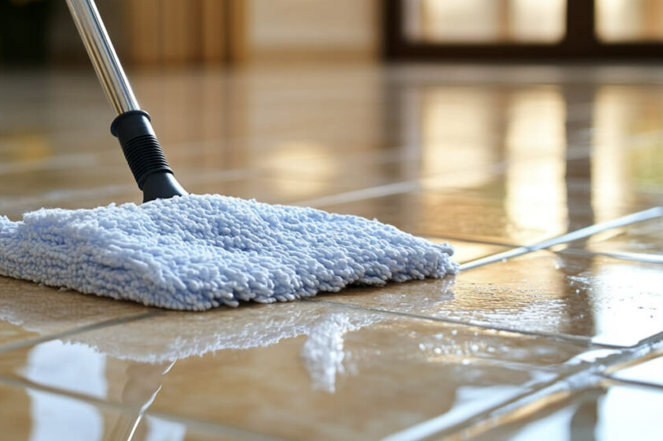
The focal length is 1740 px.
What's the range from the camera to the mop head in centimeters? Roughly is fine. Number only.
119

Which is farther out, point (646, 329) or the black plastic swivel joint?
black plastic swivel joint

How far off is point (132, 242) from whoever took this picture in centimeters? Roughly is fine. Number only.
118

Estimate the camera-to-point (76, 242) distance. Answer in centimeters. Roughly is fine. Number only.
121

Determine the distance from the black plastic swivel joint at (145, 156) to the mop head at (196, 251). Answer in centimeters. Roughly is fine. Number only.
17

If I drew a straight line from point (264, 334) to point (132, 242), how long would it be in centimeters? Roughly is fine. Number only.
13

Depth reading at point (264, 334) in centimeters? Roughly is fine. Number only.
109

